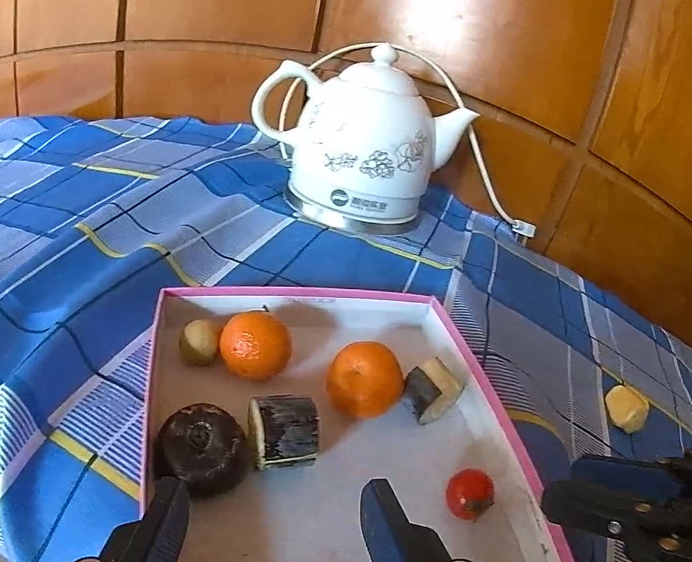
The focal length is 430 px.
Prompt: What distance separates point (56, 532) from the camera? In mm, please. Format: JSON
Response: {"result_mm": 135}

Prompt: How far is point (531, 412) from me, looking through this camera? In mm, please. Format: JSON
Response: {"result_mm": 251}

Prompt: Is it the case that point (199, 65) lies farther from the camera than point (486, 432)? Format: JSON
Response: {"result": true}

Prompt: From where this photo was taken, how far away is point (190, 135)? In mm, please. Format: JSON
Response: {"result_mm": 625}

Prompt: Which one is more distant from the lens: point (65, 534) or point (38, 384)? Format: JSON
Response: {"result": "point (38, 384)"}

